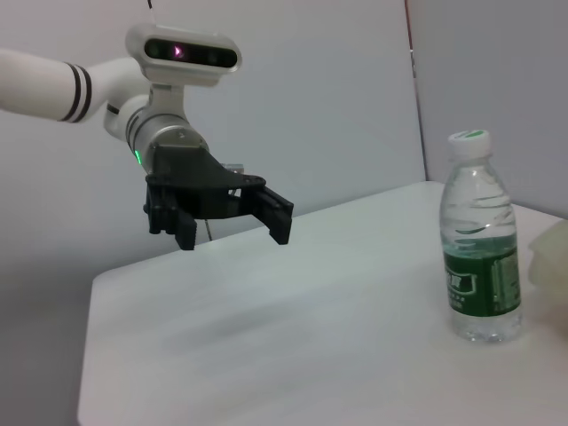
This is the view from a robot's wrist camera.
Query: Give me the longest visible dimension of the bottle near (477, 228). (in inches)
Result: Approx. 6.9 in
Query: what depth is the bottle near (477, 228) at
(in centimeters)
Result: Approx. 42.8 cm
